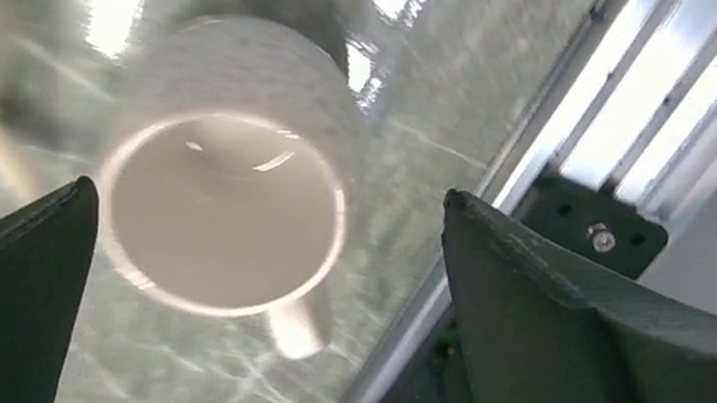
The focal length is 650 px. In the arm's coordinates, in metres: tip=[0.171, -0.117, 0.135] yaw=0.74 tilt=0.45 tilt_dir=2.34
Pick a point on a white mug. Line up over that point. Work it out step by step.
White mug: pixel (228, 173)
Where the gripper would land: (279, 120)
Error right in the picture ≈ -0.028 m
Error up in the picture ≈ -0.064 m
Picture right, in the arm's axes = (cos(yaw), sin(yaw)) = (cos(0.74), sin(0.74)) = (0.738, 0.674)
Picture up, in the arm's axes = (-sin(yaw), cos(yaw)) = (-0.674, 0.738)
Move = error right · picture right + error up · picture up = -0.028 · (0.738, 0.674) + (-0.064) · (-0.674, 0.738) = (0.022, -0.066) m
Target = tip + move = (0.171, -0.117) + (0.022, -0.066) = (0.193, -0.183) m
Distance to move = √(0.022² + (-0.066)²) = 0.070 m
Lined up before moving (within 0.02 m)? 0.070 ≥ 0.02, so no
